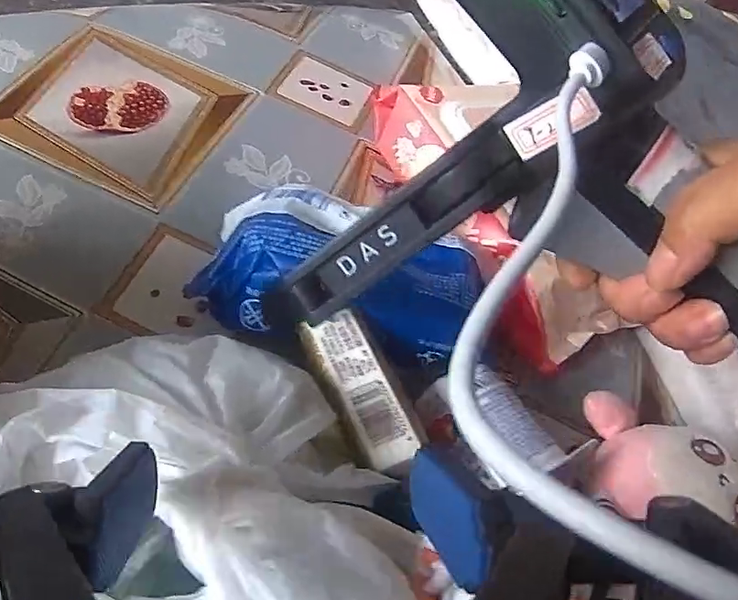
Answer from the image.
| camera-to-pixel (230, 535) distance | 0.16 metres. |
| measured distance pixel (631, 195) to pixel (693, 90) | 0.46 metres. |
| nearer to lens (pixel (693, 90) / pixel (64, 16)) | Pixel (64, 16). |
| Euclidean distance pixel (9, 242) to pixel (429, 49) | 0.38 metres. |
